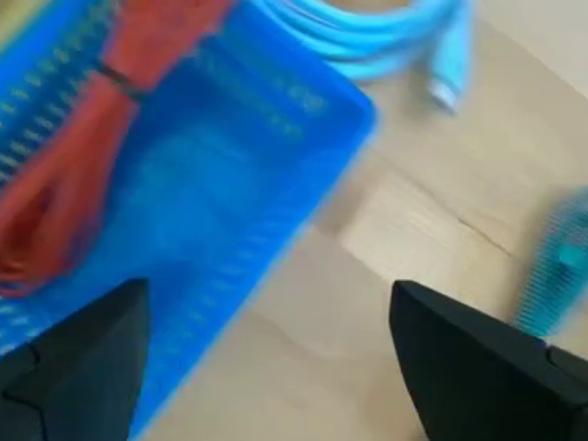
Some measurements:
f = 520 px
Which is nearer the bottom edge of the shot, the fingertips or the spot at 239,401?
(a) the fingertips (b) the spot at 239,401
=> (b)
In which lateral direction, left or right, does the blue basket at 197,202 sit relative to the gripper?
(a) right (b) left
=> (b)
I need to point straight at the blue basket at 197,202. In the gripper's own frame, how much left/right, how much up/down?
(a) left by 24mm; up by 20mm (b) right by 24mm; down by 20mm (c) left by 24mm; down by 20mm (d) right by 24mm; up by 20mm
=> (c)
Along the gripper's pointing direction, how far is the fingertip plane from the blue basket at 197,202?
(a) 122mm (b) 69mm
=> (a)
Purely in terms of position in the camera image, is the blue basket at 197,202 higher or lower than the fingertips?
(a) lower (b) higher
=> (b)
